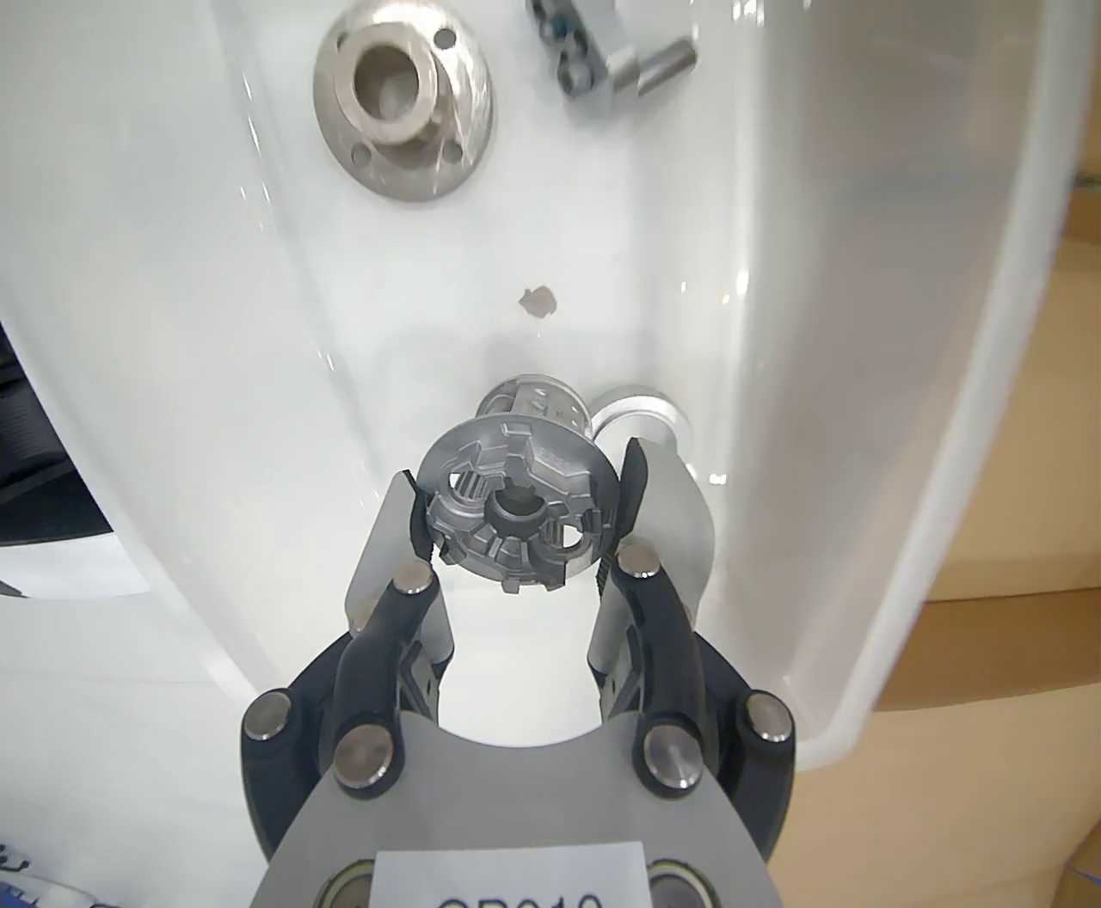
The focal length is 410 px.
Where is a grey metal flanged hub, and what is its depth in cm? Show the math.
Pixel: (521, 490)
Opposite edges: (430, 531), (601, 452)
Size in the image = √((601 − 430)² + (531 − 452)²) = 188 px
Actual size ≈ 4.9 cm
Distance = focal length × actual size / size in the image = 410 × 4.9 / 188 = 10.7 cm
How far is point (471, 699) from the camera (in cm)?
28.6
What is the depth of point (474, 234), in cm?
15.0
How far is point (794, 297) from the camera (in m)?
0.148
